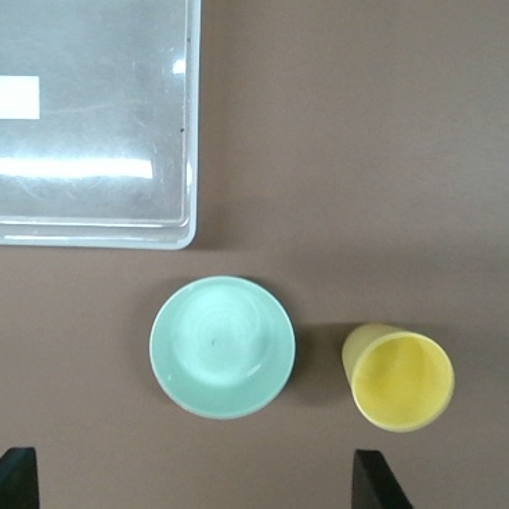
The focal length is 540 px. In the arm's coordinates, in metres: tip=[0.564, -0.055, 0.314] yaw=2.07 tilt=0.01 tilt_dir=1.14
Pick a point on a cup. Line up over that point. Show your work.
Cup: pixel (400, 375)
Spot straight below the gripper: (215, 314)
Offset right in the image: about 0.157 m
Offset up in the image: about -0.052 m
Image right, in the arm's axes = (cos(yaw), sin(yaw)) = (cos(2.07), sin(2.07)) = (-0.479, 0.878)
Image up, in the arm's axes = (-sin(yaw), cos(yaw)) = (-0.878, -0.479)
Move = offset right * image right + offset up * image up = 0.157 * (-0.479, 0.878) + (-0.052) * (-0.878, -0.479) = (-0.030, 0.163) m
Target = tip + move = (0.564, -0.055) + (-0.030, 0.163) = (0.534, 0.108) m
Length of the move = sqrt((-0.030)^2 + 0.163^2) = 0.166 m
Lined up already (within 0.02 m)? 0.166 >= 0.02, so no
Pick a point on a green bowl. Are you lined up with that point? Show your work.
Green bowl: pixel (221, 335)
Spot straight below the gripper: (215, 314)
Offset right in the image: about 0.006 m
Offset up in the image: about -0.019 m
Image right, in the arm's axes = (cos(yaw), sin(yaw)) = (cos(2.07), sin(2.07)) = (-0.479, 0.878)
Image up, in the arm's axes = (-sin(yaw), cos(yaw)) = (-0.878, -0.479)
Move = offset right * image right + offset up * image up = 0.006 * (-0.479, 0.878) + (-0.019) * (-0.878, -0.479) = (0.014, 0.014) m
Target = tip + move = (0.564, -0.055) + (0.014, 0.014) = (0.578, -0.041) m
Length of the move = sqrt(0.014^2 + 0.014^2) = 0.01980 m
Lined up (within 0.02 m)? 0.01980 < 0.02, so yes
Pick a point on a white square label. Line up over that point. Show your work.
White square label: pixel (10, 96)
Spot straight below the gripper: (215, 314)
Offset right in the image: about -0.172 m
Offset up in the image: about 0.195 m
Image right, in the arm's axes = (cos(yaw), sin(yaw)) = (cos(2.07), sin(2.07)) = (-0.479, 0.878)
Image up, in the arm's axes = (-sin(yaw), cos(yaw)) = (-0.878, -0.479)
Move = offset right * image right + offset up * image up = -0.172 * (-0.479, 0.878) + 0.195 * (-0.878, -0.479) = (-0.089, -0.244) m
Target = tip + move = (0.564, -0.055) + (-0.089, -0.244) = (0.475, -0.299) m
Length of the move = sqrt((-0.089)^2 + (-0.244)^2) = 0.260 m
Lined up already (within 0.02 m)? 0.260 >= 0.02, so no
